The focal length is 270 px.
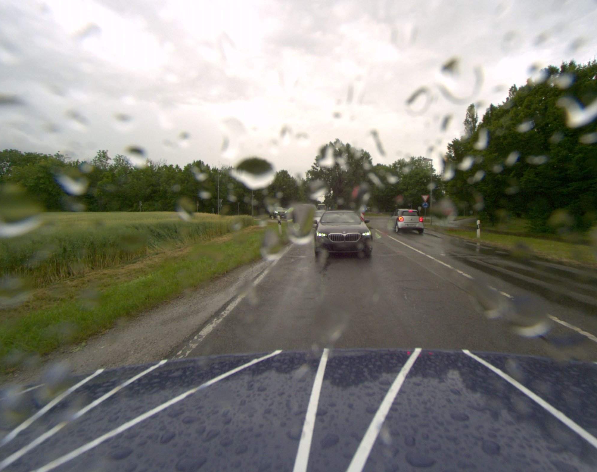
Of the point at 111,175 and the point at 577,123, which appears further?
the point at 111,175

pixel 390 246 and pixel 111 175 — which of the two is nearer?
pixel 390 246

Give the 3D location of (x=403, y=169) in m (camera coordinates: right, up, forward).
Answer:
(26.37, 16.32, 63.74)

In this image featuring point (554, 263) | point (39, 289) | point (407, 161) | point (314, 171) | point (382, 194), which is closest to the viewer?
point (39, 289)

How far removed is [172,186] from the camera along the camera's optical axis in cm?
5805

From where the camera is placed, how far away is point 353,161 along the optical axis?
3915 cm

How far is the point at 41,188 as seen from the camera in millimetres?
61908

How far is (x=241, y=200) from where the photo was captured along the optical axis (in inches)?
2377

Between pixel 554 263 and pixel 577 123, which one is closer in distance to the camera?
pixel 554 263

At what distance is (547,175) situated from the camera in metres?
13.7

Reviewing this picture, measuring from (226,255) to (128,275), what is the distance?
8.84 feet

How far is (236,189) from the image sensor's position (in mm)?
59664

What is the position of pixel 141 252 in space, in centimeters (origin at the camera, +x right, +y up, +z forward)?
(-559, -55, 1062)

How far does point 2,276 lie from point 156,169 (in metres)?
71.6

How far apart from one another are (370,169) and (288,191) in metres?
24.1

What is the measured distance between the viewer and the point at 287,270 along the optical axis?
301 inches

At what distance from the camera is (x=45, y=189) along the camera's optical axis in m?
62.5

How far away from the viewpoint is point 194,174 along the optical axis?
193 ft

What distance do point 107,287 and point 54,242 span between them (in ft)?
8.79

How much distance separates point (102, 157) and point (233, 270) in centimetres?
7315

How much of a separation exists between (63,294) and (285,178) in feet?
198

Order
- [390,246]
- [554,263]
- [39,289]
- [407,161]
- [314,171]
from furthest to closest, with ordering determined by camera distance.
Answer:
[407,161], [314,171], [390,246], [554,263], [39,289]

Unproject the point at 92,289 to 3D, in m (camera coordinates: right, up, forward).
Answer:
(-4.61, -1.17, 6.85)
